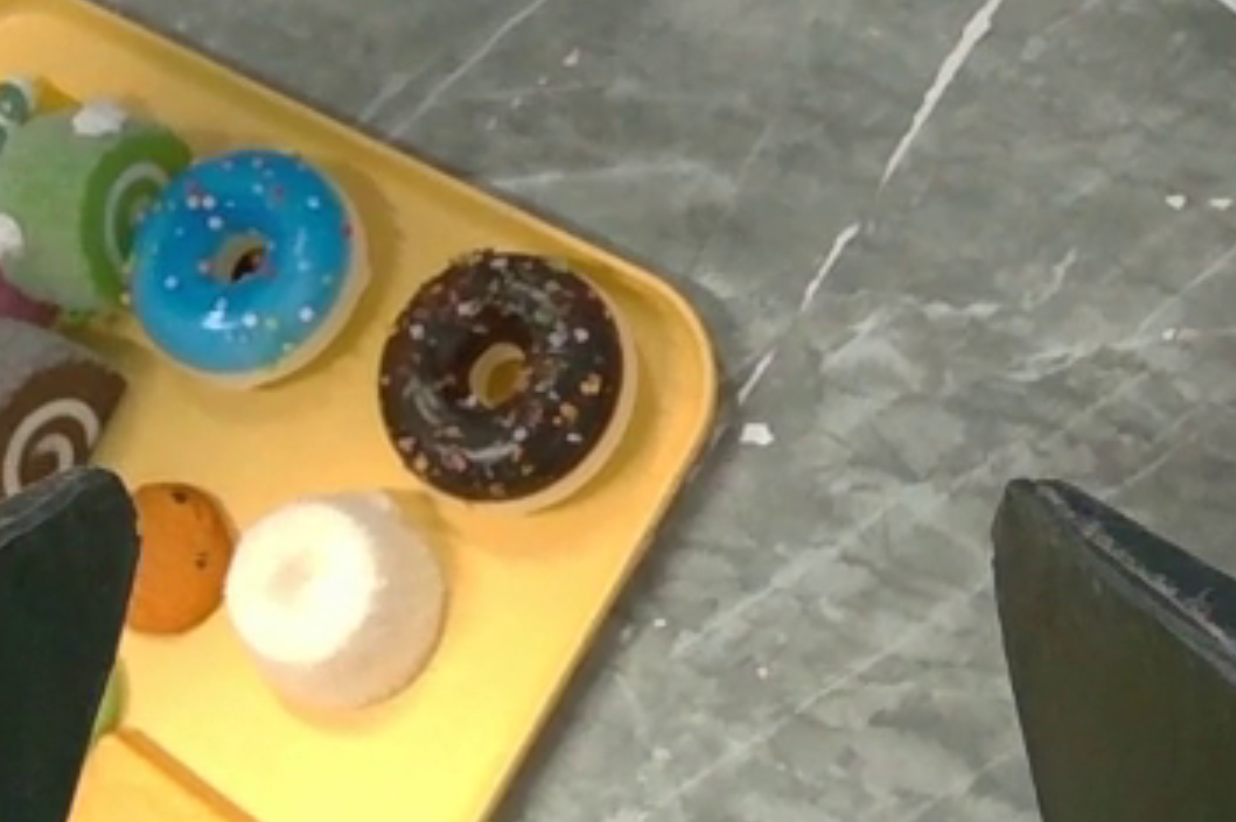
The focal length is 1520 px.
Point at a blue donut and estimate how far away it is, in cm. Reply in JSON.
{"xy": [246, 264], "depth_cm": 43.5}
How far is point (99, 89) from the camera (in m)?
0.49
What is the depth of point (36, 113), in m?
0.45
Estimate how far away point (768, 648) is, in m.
0.38
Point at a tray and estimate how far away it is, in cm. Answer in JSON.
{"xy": [358, 795], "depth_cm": 39.2}
